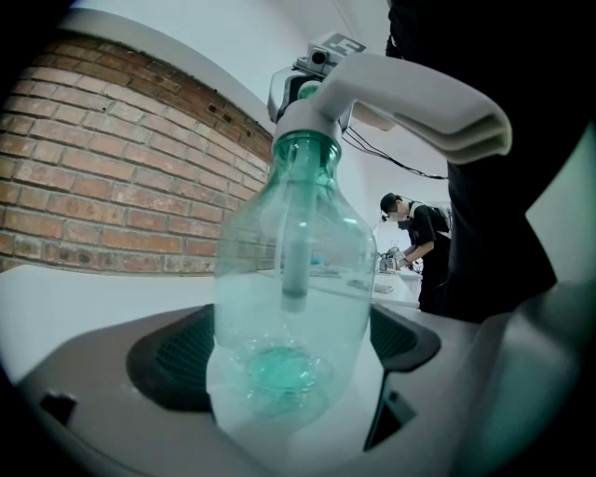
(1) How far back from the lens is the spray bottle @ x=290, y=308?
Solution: roughly 7.6 centimetres
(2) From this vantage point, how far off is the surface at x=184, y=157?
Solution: roughly 34.4 centimetres
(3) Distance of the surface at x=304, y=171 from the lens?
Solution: roughly 10.0 centimetres
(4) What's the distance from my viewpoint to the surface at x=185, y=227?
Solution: roughly 37.2 centimetres
